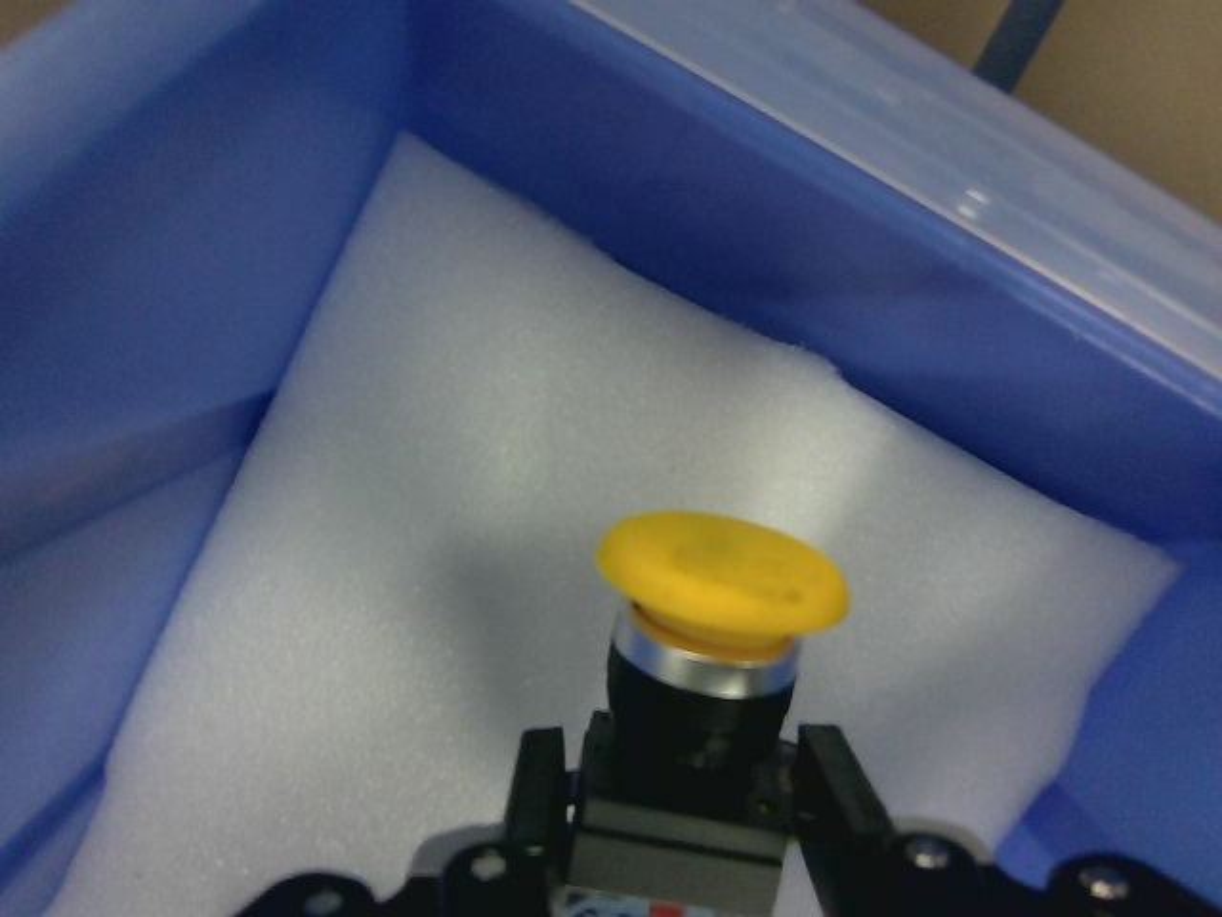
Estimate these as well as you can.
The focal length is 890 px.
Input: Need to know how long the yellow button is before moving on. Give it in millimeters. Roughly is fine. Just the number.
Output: 42
